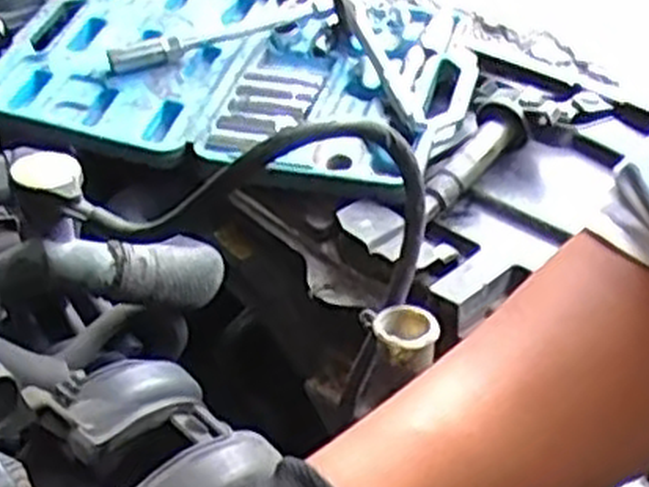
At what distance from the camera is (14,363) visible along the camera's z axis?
0.520 m

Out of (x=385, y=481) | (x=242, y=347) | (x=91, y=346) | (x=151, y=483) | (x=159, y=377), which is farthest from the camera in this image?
(x=242, y=347)

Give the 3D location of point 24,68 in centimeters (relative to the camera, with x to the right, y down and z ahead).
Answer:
(-25.3, -14.8, 74.1)

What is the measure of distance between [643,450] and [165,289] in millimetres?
330

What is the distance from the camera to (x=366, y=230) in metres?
0.623

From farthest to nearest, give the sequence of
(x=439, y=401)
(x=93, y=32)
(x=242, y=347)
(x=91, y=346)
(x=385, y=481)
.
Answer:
(x=93, y=32) > (x=242, y=347) > (x=91, y=346) > (x=439, y=401) > (x=385, y=481)

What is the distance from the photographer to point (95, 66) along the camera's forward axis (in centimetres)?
75.0

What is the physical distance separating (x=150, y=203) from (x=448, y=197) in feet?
0.784

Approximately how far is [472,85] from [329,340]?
0.239m

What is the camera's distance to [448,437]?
1.072ft

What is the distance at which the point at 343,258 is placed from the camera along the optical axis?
0.641m

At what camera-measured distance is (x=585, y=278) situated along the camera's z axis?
36.6cm

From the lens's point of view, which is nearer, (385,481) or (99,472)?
(385,481)

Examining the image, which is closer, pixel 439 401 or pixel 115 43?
pixel 439 401

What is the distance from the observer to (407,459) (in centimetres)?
32.0

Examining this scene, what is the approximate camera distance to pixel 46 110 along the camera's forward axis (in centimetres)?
71.5

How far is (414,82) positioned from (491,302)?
0.735ft

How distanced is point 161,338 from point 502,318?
33.1 centimetres

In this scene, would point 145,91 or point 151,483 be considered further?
point 145,91

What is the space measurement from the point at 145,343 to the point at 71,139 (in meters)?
0.184

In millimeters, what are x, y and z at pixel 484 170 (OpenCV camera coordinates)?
(118, -54, 661)

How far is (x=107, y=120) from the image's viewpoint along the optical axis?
0.712 meters

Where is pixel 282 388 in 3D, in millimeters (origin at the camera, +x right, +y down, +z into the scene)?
(-36, 122, 754)
